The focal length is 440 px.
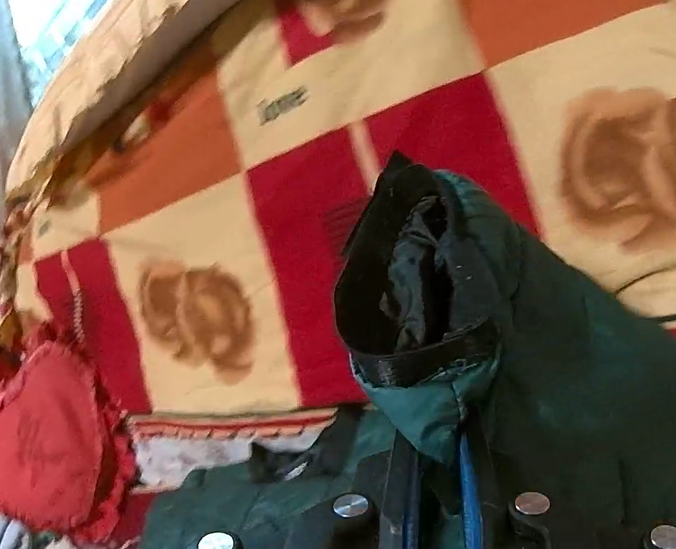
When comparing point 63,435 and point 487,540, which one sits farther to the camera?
point 63,435

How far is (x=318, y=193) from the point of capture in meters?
0.43

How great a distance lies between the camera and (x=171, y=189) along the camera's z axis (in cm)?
49.9

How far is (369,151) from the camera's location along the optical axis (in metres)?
0.40

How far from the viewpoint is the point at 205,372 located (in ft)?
1.74

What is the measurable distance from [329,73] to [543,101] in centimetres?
20.2

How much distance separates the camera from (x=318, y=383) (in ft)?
1.48

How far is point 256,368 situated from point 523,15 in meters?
0.45

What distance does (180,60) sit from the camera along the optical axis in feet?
1.47

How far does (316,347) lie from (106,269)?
0.36m

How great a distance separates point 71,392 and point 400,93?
0.69m

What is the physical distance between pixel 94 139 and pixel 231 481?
0.48 m

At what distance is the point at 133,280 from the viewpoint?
56.4 cm

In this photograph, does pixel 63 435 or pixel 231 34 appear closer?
pixel 231 34

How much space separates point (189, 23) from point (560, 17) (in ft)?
1.19

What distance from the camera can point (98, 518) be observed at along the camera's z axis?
60.6 cm

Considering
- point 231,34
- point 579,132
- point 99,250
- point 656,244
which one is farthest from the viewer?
point 99,250

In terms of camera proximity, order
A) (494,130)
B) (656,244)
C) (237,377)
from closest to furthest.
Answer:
(656,244), (494,130), (237,377)

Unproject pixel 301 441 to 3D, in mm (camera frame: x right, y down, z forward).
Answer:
(-48, 193, 486)

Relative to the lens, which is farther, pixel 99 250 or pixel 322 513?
pixel 99 250

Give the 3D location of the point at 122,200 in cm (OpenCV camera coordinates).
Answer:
(-29.4, -10.1, 53.3)

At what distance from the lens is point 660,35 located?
0.25 metres

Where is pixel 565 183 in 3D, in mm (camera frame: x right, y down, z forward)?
(186, -80, 325)
